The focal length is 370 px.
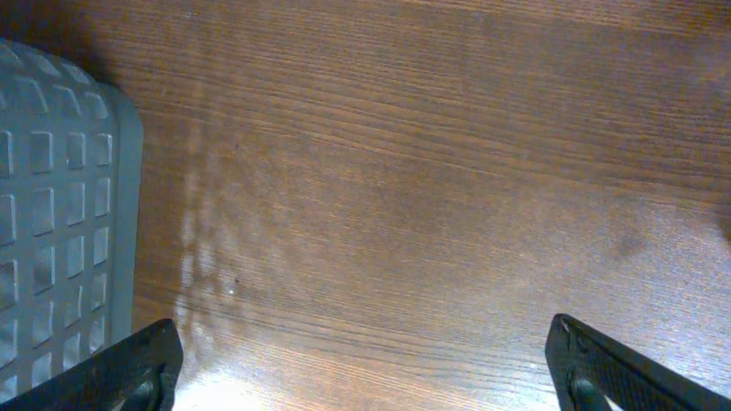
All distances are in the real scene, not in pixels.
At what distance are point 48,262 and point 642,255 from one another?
391 mm

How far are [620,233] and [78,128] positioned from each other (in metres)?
0.37

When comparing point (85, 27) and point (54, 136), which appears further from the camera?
point (85, 27)

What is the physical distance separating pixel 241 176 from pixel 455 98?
17.4 cm

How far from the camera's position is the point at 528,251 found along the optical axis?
0.27 m

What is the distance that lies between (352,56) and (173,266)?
9.11 inches

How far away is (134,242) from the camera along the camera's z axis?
31.6cm

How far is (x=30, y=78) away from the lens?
0.667 ft

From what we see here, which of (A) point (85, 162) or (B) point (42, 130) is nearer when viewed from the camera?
(B) point (42, 130)

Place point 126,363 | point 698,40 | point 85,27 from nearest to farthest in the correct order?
point 126,363 → point 698,40 → point 85,27

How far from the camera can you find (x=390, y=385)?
30.6cm

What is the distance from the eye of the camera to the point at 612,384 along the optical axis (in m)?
0.07

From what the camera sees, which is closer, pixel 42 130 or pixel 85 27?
pixel 42 130

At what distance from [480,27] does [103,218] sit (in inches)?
11.82

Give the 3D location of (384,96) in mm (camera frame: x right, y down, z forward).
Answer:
(12, -79, 267)

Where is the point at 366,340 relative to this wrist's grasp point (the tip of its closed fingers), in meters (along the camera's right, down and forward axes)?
(0.000, 0.077, 0.208)

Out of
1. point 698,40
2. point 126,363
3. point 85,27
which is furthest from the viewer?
point 85,27

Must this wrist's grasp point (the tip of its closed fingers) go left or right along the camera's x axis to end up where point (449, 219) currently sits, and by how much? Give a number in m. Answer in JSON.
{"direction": "right", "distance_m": 0.062}

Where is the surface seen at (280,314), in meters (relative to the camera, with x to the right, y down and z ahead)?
(-0.073, 0.091, 0.312)

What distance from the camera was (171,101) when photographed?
29.4 centimetres

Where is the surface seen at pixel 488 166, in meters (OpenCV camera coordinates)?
(0.086, -0.028, 0.264)

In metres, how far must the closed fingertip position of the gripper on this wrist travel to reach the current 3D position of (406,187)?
0.19

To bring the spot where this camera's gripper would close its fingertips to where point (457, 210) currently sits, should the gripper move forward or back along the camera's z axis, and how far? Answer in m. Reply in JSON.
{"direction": "forward", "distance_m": 0.178}

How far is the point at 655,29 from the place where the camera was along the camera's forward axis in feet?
0.76

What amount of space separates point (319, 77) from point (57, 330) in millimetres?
247

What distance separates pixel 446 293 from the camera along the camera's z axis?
0.29 metres

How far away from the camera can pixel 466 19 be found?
0.819ft
